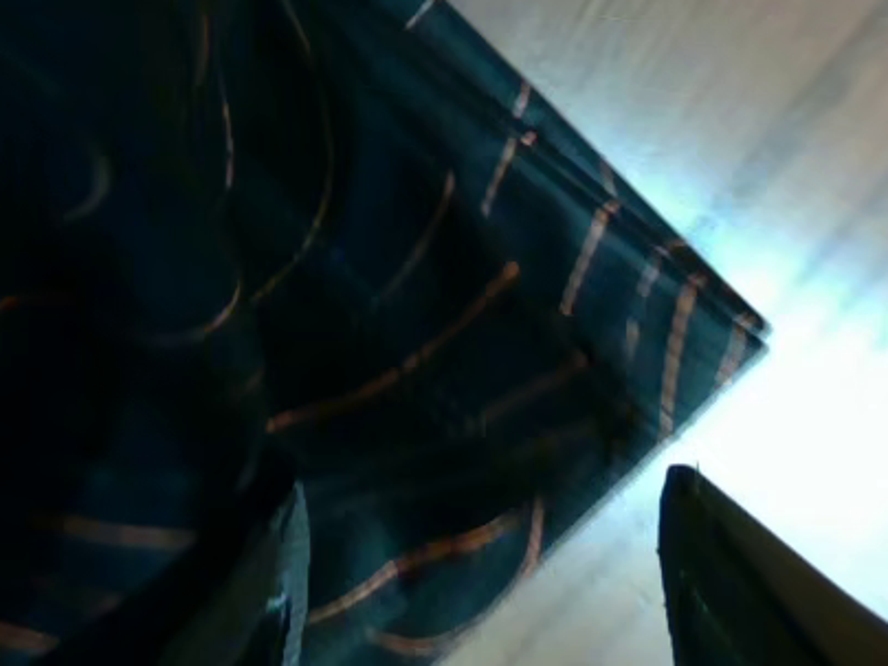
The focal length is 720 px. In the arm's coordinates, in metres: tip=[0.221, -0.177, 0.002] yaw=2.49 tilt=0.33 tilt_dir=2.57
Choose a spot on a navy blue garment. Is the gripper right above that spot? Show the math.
Navy blue garment: at (209, 234)
Spot straight below the gripper: (449, 464)
Gap right in the image ≈ -0.027 m
Gap up in the image ≈ 0.041 m
Image right, in the arm's axes = (cos(yaw), sin(yaw)) = (cos(2.49), sin(2.49)) = (-0.795, 0.606)
Image up, in the arm's axes = (-sin(yaw), cos(yaw)) = (-0.606, -0.795)
Move = gap right × image right + gap up × image up = -0.027 × (-0.795, 0.606) + 0.041 × (-0.606, -0.795) = (-0.003, -0.049) m
Target = tip + move = (0.221, -0.177) + (-0.003, -0.049) = (0.218, -0.226) m
Distance to move = √((-0.003)² + (-0.049)²) = 0.049 m
Lined up (within 0.02 m)? 0.049 ≥ 0.02, so no
